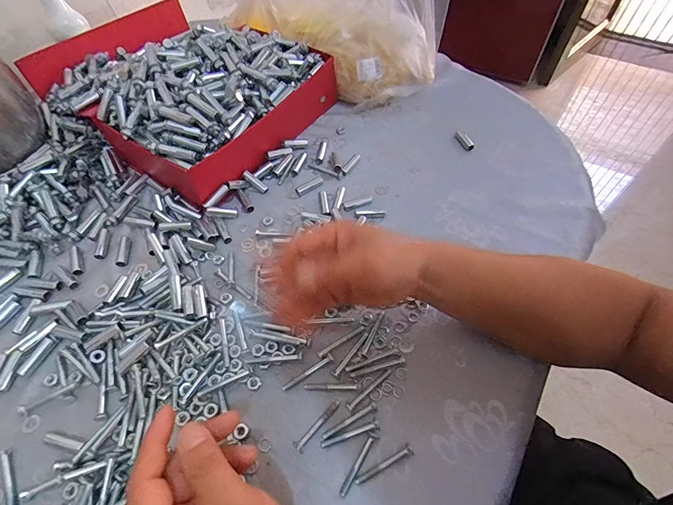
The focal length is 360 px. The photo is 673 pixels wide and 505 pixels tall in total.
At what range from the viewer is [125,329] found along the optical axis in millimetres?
372

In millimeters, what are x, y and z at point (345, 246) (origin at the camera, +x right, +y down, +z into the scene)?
(7, -5, 302)

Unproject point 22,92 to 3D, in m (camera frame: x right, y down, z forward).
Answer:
(-0.430, -0.220, 0.492)

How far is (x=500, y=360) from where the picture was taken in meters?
0.363

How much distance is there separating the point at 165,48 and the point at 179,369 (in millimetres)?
430

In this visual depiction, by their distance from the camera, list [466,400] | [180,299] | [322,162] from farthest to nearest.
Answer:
[322,162] > [180,299] > [466,400]

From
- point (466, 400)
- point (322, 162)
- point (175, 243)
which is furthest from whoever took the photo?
point (322, 162)

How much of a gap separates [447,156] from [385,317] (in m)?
0.278

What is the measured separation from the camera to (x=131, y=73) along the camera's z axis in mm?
468

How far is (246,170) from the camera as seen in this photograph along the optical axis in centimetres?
49.5

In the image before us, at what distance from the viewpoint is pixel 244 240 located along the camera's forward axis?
454 mm

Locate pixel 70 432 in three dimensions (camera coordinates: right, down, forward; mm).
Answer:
(-246, 167, 333)

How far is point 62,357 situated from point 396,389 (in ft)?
1.117

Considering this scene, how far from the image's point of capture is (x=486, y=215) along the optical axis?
1.551 ft

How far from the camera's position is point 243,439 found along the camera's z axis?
328 mm

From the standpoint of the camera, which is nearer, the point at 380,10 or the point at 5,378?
the point at 5,378

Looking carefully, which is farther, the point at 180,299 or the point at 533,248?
the point at 533,248

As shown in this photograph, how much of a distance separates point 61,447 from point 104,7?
0.735 meters

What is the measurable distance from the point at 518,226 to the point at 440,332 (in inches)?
7.39

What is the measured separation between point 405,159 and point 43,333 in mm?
492

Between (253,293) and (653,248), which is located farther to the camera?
(653,248)

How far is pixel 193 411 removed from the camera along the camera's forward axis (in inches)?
13.33

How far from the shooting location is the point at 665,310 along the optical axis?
0.314m
